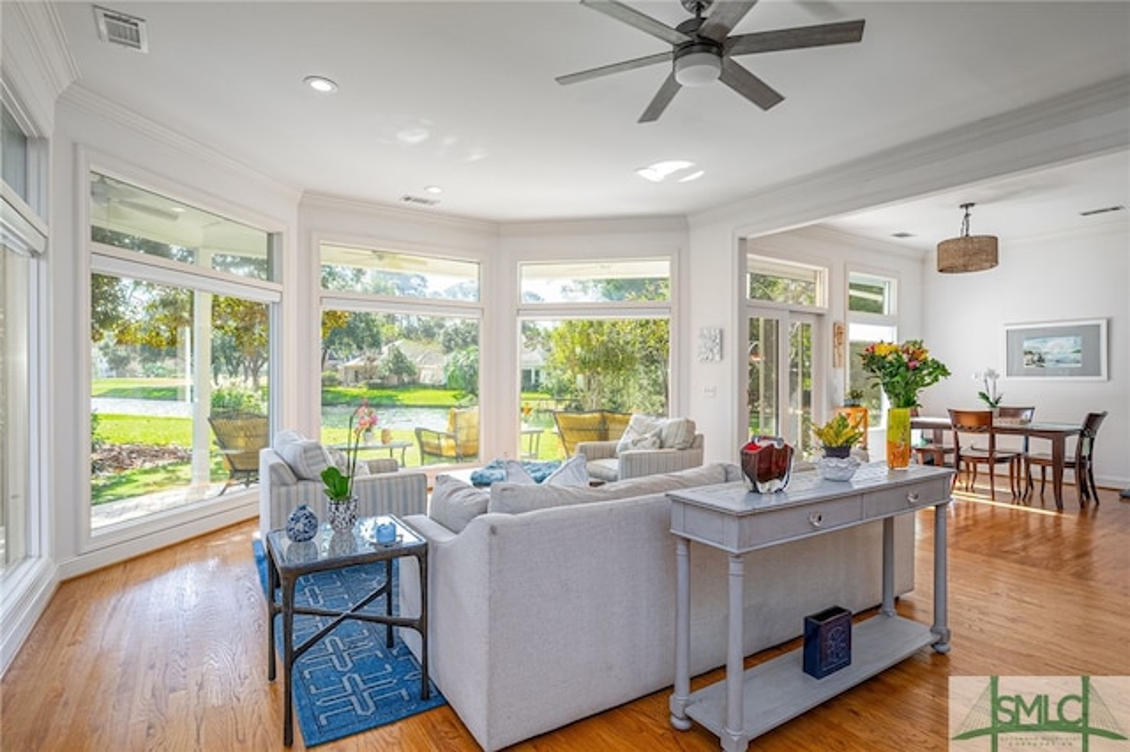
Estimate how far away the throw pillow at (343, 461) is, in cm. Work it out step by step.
Edges: (323, 451), (371, 474)
Real size ≈ 38.2 cm
Size in pixels = √((371 − 323)² + (474 − 451)²) = 53 px
Focal length ≈ 600 px
Distance from the camera = focal length × real size ÷ size in pixels = 600 × 38.2 ÷ 53 = 432.5 cm
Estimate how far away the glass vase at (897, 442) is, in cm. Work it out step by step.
Edges: (898, 407), (898, 469)
Real size ≈ 29.0 cm
Size in pixels = 469 − 407 = 62 px
Distance from the camera = focal length × real size ÷ size in pixels = 600 × 29.0 ÷ 62 = 280.6 cm
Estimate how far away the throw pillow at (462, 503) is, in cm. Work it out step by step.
Edges: (432, 489), (488, 511)
Real size ≈ 25.3 cm
Size in pixels = √((488 − 432)² + (511 − 489)²) = 60 px
Distance from the camera = focal length × real size ÷ size in pixels = 600 × 25.3 ÷ 60 = 253.0 cm
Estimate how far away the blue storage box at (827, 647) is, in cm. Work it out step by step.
Edges: (827, 608), (827, 676)
Real size ≈ 28.3 cm
Size in pixels = 676 − 608 = 68 px
Distance from the camera = focal length × real size ÷ size in pixels = 600 × 28.3 ÷ 68 = 249.7 cm
